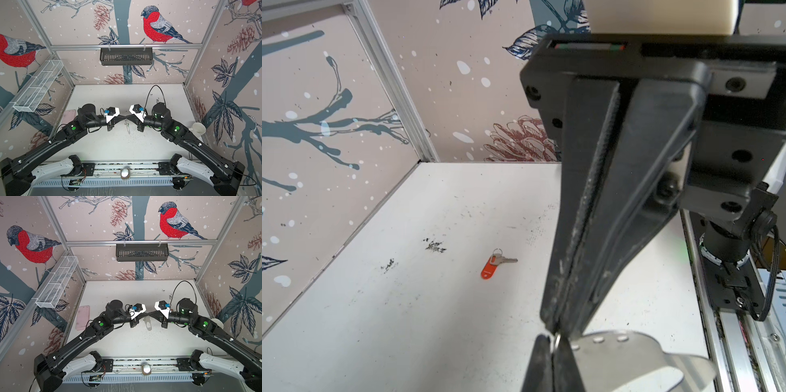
1. How far left/right must the TCP travel to sit in line with the red-tag key at pixel 493,264? Roughly is fine. Answer in a sentence.
The arm's lateral step to align the jaws with the red-tag key at pixel 493,264 is 100 mm to the left.
2. How far does the hand need to go straight ahead to be even with the red-tag key at pixel 493,264? Roughly is fine. Answer in a sentence.
Ignoring sideways offset, the red-tag key at pixel 493,264 is ahead of the fingertips along the approach axis by 338 mm.
